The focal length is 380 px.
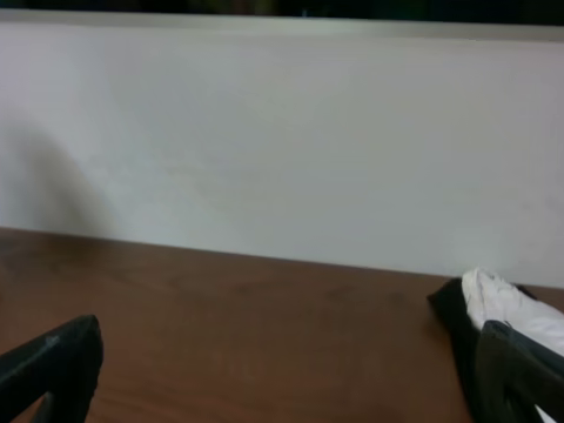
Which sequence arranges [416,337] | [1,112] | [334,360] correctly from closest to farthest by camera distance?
[334,360], [416,337], [1,112]

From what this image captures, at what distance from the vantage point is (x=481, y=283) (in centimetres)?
56.2

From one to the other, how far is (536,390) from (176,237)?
0.651m

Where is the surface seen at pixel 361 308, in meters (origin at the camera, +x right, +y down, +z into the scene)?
(0.112, 0.137, 0.536)

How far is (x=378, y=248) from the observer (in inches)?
24.70

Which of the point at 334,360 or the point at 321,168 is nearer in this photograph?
the point at 334,360

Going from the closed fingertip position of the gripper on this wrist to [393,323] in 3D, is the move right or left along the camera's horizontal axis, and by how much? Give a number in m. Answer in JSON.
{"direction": "right", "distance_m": 0.147}

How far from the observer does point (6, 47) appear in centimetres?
60.4

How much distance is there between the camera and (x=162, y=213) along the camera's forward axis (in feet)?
2.185

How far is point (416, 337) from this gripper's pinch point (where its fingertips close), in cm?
44.0

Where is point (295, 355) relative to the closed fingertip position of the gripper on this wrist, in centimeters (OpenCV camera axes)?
(1.5, 13.4, 35.2)

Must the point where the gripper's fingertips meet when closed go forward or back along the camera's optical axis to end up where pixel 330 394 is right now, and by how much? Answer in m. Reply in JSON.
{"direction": "forward", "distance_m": 0.300}

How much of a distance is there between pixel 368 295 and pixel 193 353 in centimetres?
26.6

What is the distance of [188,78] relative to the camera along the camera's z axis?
576mm

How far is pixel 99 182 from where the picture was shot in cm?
66.5

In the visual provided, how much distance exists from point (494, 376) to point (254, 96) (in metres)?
0.535

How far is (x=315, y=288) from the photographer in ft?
1.903

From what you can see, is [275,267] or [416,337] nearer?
[416,337]

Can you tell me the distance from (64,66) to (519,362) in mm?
702

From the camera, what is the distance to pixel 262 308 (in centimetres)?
52.8

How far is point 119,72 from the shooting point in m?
0.589

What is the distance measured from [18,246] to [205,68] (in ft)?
1.482

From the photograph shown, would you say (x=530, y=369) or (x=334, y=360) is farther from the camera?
(x=334, y=360)

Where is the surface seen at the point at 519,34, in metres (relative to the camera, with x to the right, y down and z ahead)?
(0.322, -0.239, 0.503)

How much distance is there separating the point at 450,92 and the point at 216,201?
0.393m

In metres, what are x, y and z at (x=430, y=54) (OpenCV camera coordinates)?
(0.203, -0.214, 0.513)

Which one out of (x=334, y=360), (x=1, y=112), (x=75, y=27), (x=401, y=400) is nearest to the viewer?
(x=401, y=400)
